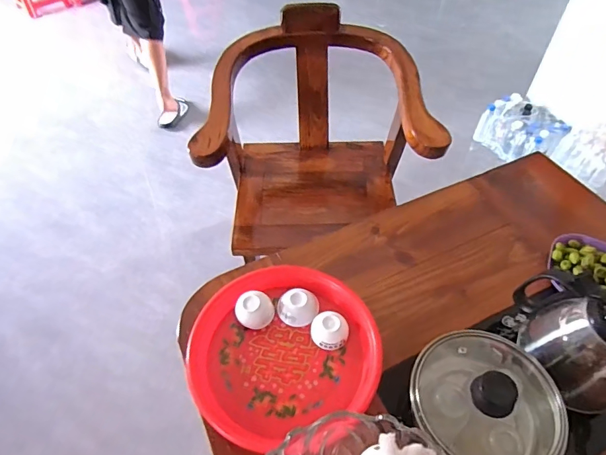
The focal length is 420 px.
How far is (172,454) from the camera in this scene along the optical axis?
3.775 ft

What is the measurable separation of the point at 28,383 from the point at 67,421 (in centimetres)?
22.6

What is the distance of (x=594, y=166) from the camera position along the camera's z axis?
1.380 m

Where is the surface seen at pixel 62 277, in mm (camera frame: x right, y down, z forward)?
(-884, 183, 1545)

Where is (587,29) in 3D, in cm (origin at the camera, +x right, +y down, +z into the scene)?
(109.9, -76.6, 162.7)

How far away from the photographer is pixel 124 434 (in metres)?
1.176

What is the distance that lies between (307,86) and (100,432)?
116.2 centimetres

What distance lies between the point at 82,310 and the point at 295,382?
3.842 feet

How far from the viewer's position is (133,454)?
3.771ft

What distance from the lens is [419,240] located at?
72.1 centimetres

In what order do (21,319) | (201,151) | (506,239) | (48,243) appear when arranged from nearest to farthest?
1. (506,239)
2. (201,151)
3. (21,319)
4. (48,243)

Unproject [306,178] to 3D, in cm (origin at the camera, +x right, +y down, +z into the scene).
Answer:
(1.0, -15.0, 129.7)

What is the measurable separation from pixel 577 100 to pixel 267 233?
1.463 metres

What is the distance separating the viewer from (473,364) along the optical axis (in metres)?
0.531

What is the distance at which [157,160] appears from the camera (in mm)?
2000

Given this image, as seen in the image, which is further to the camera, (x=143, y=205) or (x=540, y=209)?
(x=143, y=205)

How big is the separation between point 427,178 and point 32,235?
62.28 inches

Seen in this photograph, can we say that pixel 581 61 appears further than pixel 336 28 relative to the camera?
Yes

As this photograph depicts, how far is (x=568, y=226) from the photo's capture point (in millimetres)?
719

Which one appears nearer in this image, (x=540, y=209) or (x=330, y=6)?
(x=540, y=209)

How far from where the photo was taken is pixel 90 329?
1.413 metres

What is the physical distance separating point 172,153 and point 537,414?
1848 millimetres

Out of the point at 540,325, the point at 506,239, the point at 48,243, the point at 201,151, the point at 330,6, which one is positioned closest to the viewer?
the point at 540,325
